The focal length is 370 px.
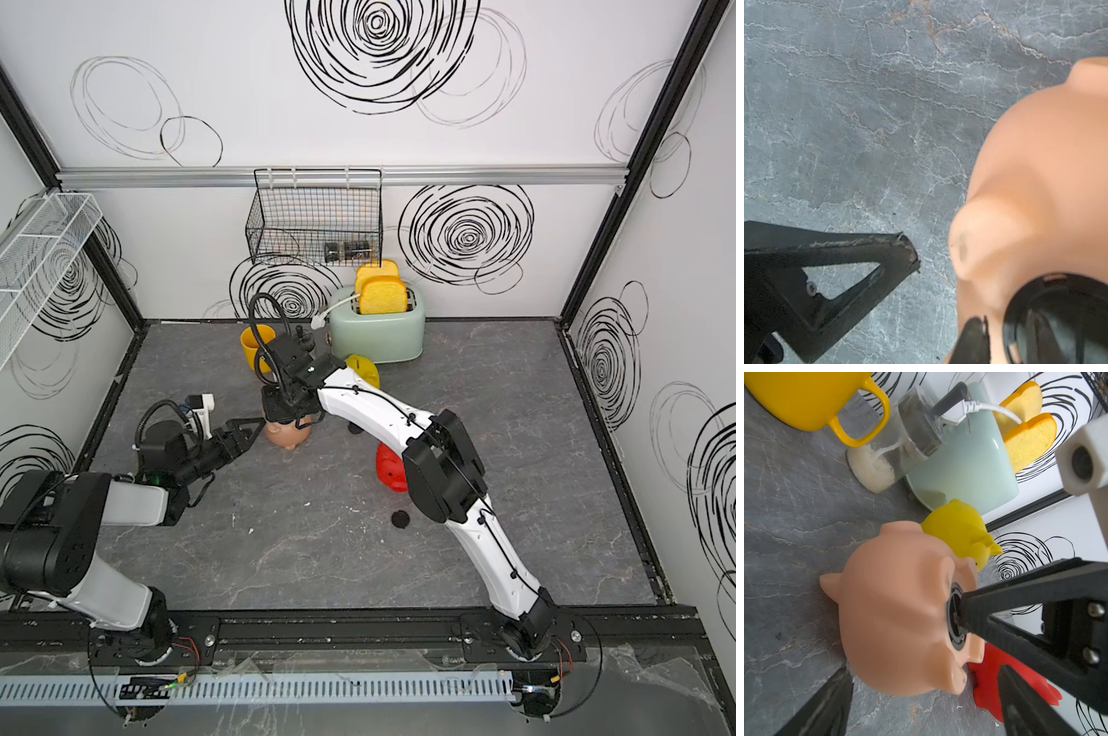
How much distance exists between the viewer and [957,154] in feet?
0.73

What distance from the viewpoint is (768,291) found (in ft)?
0.59

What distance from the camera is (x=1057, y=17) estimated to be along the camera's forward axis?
0.589 feet

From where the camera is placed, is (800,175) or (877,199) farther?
(800,175)

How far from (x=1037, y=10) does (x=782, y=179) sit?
8.53 inches

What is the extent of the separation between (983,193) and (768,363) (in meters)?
0.15

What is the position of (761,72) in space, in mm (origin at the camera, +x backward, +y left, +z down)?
(-307, 122, -81)

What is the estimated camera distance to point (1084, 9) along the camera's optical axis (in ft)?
0.56

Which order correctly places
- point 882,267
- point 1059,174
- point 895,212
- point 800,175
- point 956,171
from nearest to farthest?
point 1059,174 → point 882,267 → point 956,171 → point 895,212 → point 800,175

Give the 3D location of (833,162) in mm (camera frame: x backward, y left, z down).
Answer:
(-275, 60, -14)

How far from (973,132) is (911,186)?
54 mm

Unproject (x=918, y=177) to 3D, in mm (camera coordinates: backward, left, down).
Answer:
(-238, 3, -4)

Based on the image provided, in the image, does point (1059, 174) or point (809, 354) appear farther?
point (809, 354)

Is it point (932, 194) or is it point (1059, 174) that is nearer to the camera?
point (1059, 174)

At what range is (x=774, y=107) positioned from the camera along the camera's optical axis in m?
0.30

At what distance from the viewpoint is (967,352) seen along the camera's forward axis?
8.4cm

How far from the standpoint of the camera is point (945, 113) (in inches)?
8.79

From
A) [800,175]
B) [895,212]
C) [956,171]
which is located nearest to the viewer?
[956,171]

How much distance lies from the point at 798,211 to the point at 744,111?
3.50 inches

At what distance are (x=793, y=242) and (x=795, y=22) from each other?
17.9 cm

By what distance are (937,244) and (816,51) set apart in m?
0.15

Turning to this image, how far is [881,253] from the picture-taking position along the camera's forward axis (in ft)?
0.54

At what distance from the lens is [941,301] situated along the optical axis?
237mm
